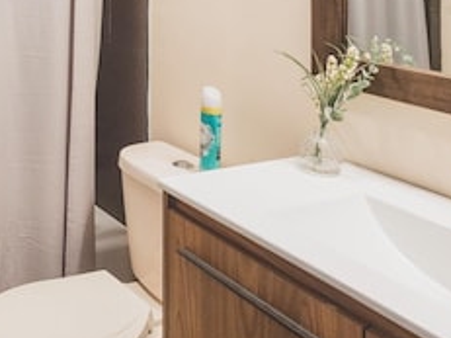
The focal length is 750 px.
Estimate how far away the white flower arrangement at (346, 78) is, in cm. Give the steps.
Edge pixels: (314, 107), (410, 57)
Actual size ~ 23.0 cm
Apparent size = sqrt((410 - 314)**2 + (107 - 57)**2) = 108 px
Distance from the camera = focal length * actual size / apparent size = 750 * 23.0 / 108 = 159.7 cm
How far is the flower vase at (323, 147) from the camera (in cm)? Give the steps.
Edge pixels: (321, 125), (321, 174)
Actual size ~ 10.5 cm
Apparent size = 174 - 125 = 49 px
Distance from the camera = focal length * actual size / apparent size = 750 * 10.5 / 49 = 160.7 cm
